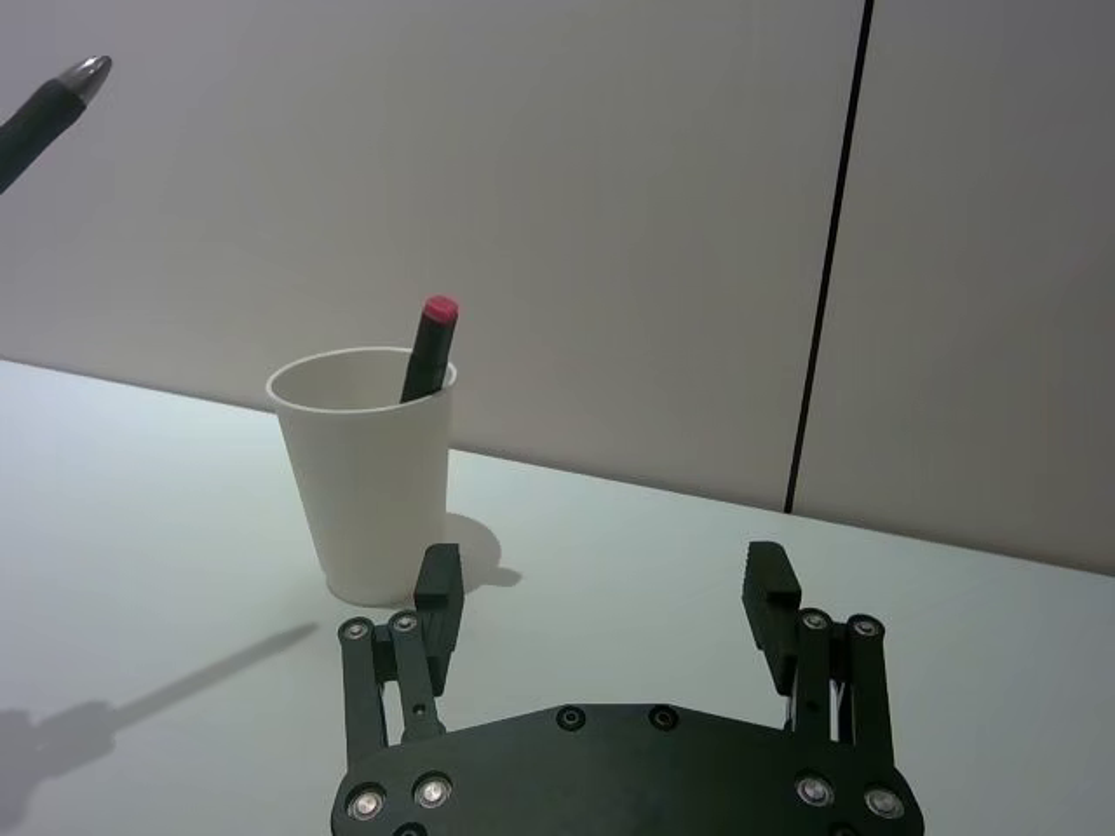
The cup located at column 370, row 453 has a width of 6.9 cm.
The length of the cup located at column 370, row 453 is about 13.1 cm.
